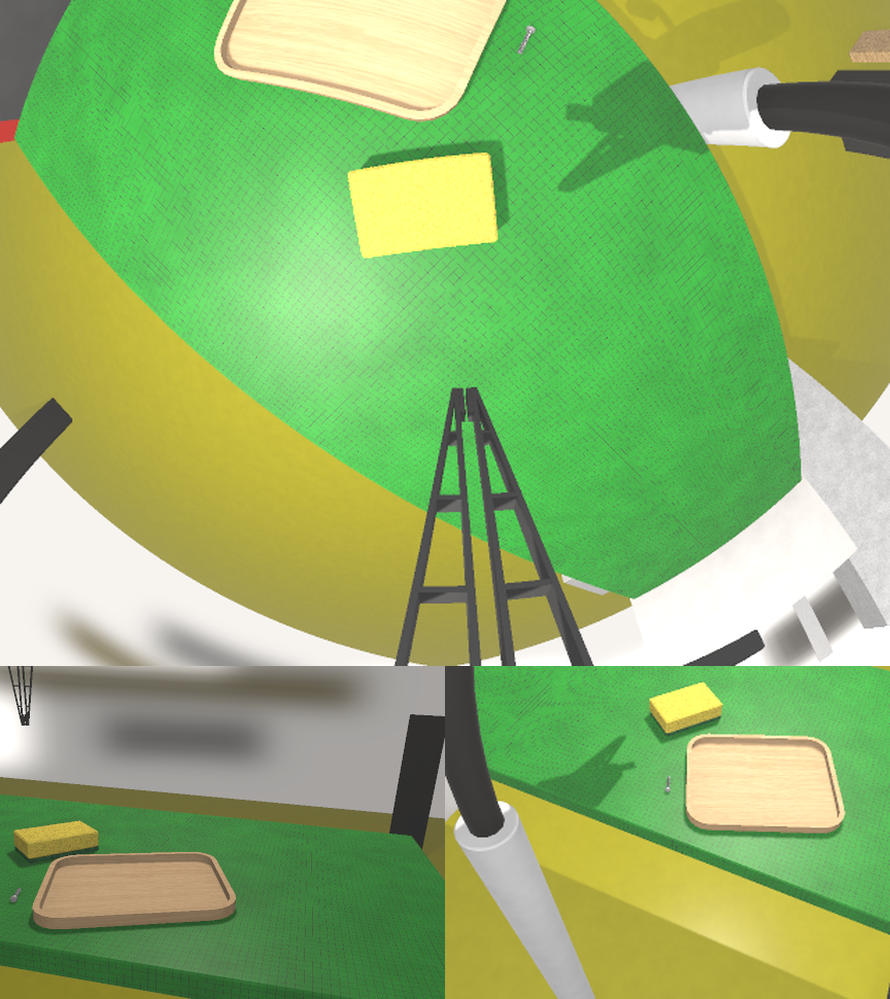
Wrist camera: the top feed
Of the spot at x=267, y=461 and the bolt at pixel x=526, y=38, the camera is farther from the spot at x=267, y=461.
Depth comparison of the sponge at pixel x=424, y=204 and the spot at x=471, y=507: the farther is the spot at x=471, y=507.
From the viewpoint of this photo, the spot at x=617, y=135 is 26cm away.
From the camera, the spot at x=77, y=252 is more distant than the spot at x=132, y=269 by 83cm.
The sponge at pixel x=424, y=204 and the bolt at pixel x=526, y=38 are 17cm apart.
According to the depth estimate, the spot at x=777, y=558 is 47cm from the camera.
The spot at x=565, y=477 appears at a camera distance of 44cm.
